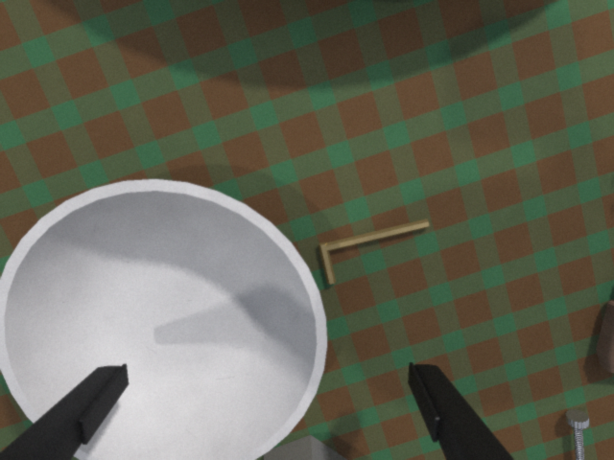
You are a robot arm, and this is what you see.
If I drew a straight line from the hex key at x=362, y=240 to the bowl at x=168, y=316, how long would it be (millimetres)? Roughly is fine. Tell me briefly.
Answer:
About 69 mm apart.
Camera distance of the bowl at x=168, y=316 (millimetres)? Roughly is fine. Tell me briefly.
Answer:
Roughly 136 mm from the viewpoint.
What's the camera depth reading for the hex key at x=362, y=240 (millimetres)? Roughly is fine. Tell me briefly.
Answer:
Somewhere near 134 mm.
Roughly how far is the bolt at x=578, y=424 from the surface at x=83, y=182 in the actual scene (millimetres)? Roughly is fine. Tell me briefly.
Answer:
Around 191 mm.
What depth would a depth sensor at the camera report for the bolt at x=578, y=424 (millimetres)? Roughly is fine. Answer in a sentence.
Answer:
The camera is 148 mm from the bolt at x=578, y=424.
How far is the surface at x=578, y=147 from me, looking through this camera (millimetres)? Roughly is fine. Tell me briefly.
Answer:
Approximately 133 mm.
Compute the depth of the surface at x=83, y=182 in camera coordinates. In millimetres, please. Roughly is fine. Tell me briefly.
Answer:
129 mm.
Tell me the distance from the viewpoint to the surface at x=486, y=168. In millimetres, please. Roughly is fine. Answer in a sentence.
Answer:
The depth is 134 mm.
